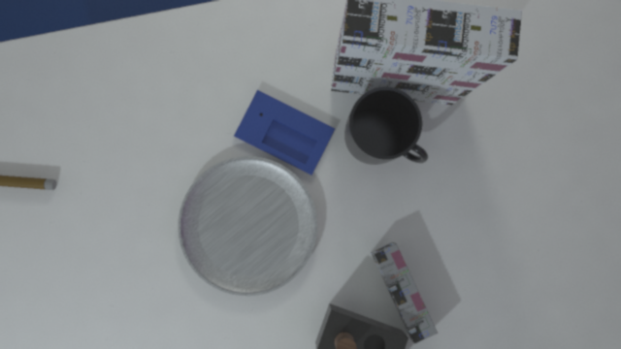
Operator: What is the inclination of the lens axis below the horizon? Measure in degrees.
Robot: 86
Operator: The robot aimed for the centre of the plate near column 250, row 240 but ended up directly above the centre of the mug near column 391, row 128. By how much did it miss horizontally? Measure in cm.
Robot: 22
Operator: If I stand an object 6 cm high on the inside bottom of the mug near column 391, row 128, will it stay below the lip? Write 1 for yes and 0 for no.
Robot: 1
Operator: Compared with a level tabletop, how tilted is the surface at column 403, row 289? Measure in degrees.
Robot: 0
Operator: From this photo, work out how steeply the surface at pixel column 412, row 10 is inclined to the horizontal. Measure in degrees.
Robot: 0
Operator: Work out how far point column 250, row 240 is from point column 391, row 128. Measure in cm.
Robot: 26
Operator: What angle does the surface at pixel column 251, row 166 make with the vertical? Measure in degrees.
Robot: 69
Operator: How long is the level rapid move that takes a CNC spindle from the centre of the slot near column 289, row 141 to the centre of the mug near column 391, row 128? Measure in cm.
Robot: 12
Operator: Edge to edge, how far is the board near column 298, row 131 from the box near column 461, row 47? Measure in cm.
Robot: 5
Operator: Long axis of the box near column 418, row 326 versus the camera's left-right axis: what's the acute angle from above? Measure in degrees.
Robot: 65
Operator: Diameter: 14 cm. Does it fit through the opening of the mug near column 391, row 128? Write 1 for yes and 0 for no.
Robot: 0
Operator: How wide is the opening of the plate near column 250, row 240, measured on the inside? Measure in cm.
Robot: 19
